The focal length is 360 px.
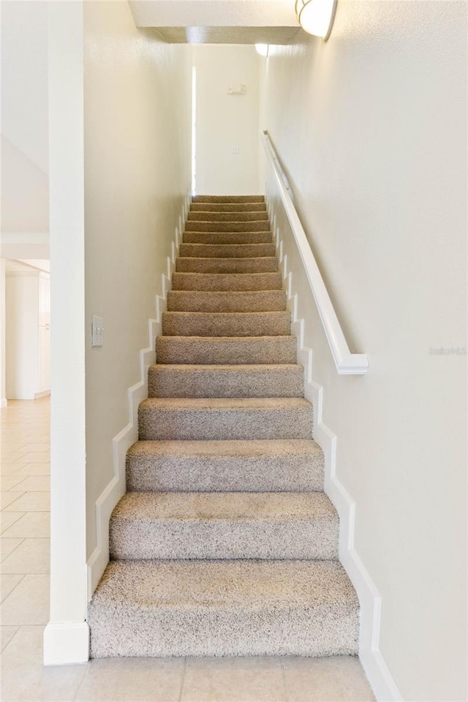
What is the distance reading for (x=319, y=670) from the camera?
1169 mm

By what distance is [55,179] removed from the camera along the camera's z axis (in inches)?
45.2

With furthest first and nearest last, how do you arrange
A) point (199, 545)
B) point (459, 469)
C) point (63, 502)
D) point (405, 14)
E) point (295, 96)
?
point (295, 96)
point (199, 545)
point (63, 502)
point (405, 14)
point (459, 469)

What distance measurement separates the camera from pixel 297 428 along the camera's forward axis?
1867 mm

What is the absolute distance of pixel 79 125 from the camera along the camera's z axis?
1.15 meters

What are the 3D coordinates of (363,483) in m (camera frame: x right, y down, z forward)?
(0.44, 0.45, 1.22)

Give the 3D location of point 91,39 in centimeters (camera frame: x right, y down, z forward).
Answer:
(-48, -106, 122)

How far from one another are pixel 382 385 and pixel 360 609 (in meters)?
0.76

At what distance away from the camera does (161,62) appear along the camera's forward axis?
2.48 metres

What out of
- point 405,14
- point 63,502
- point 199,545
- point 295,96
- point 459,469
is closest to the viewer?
point 459,469

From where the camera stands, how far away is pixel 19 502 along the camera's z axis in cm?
234

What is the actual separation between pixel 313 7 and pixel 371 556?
218cm

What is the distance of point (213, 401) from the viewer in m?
2.01

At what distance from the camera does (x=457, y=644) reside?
0.73m

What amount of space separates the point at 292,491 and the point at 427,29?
63.6 inches

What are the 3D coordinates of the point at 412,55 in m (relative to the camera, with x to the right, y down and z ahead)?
(0.45, -0.75, 0.92)

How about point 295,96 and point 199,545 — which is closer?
point 199,545

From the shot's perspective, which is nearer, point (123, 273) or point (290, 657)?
point (290, 657)

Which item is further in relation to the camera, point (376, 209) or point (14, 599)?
point (14, 599)

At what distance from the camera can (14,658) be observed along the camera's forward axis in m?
1.21

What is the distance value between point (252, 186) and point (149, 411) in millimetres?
4776

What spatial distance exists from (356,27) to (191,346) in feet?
5.59

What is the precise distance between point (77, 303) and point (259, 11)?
1.76 m
